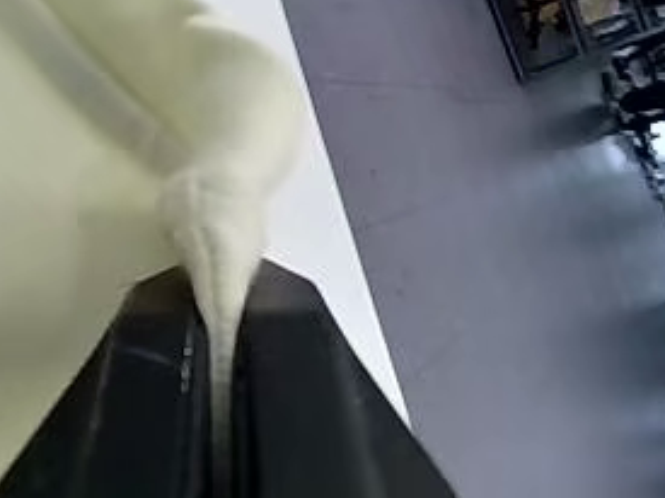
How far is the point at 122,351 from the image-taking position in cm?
6.7

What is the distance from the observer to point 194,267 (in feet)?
0.255

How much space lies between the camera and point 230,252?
7.8 centimetres

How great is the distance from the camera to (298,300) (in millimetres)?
76

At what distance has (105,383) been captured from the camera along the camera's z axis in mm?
64

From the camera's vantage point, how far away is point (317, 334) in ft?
0.235
